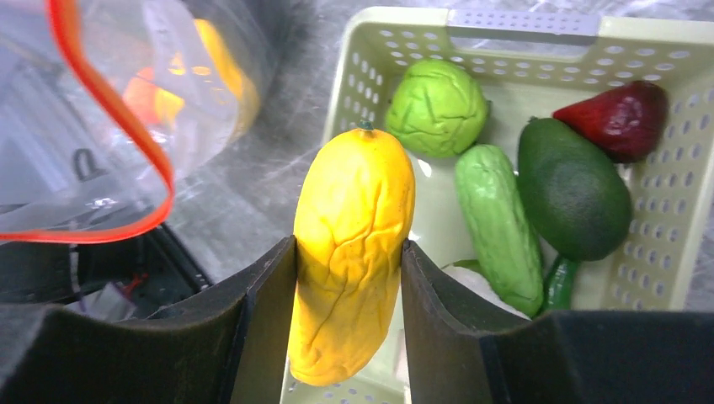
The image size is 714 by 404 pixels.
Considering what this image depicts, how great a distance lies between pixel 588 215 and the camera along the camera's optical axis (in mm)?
211

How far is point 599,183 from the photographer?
0.689 ft

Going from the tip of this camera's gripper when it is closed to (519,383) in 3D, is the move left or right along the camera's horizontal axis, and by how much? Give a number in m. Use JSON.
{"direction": "right", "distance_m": 0.024}

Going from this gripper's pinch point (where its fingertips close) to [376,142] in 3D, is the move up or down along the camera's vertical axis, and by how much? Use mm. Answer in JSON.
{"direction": "up", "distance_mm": 40}

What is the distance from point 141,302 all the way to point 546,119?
1.414 ft

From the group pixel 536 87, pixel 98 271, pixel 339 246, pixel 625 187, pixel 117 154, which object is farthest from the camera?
pixel 117 154

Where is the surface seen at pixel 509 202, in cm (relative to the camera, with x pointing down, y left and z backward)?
(0.1, -9.8, -24.4)

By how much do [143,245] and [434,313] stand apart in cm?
39.9

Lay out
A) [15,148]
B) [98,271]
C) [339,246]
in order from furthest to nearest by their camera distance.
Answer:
[15,148] > [98,271] > [339,246]

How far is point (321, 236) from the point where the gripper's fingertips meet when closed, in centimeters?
2.1

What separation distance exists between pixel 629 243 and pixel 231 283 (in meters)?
0.250

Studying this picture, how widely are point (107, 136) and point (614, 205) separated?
0.499m

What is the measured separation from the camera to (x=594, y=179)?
0.693ft

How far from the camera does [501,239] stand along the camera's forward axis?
24.2cm

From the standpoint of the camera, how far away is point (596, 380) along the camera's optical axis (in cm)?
3.0

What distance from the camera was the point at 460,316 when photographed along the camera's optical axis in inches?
2.86

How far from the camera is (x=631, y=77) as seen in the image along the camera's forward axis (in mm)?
224

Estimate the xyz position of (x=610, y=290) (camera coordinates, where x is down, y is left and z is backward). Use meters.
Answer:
(0.062, -0.169, -0.247)

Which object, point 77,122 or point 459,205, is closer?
point 459,205

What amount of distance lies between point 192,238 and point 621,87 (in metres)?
0.391

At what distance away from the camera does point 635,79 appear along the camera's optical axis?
22.4cm

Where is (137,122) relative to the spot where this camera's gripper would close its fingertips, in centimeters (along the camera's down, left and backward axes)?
(-5.2, 9.1, -0.6)

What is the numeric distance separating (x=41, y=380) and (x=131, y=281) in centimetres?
43.1

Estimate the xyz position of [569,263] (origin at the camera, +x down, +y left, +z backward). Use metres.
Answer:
(0.043, -0.140, -0.247)

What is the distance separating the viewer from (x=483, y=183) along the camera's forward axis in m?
0.250

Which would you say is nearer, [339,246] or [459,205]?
[339,246]
